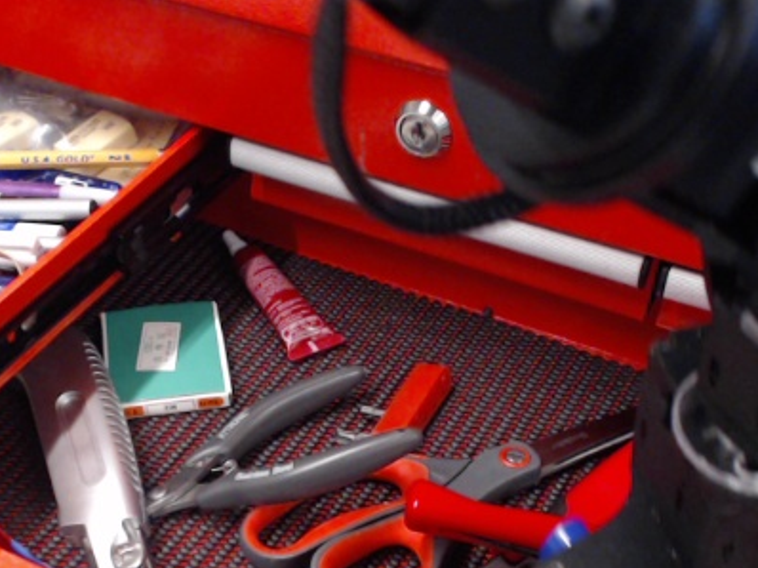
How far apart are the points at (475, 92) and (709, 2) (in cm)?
3.5
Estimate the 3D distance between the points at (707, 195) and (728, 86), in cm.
3.6
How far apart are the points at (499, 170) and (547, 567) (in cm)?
14.4
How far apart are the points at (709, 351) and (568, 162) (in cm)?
10.5
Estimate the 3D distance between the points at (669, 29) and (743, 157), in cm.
4.0
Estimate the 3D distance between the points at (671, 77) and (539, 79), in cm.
1.6
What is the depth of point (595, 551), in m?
0.289
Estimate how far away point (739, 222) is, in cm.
18.3
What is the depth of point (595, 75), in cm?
14.2
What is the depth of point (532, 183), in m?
0.158
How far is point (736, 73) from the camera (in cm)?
13.9
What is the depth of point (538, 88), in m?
0.139
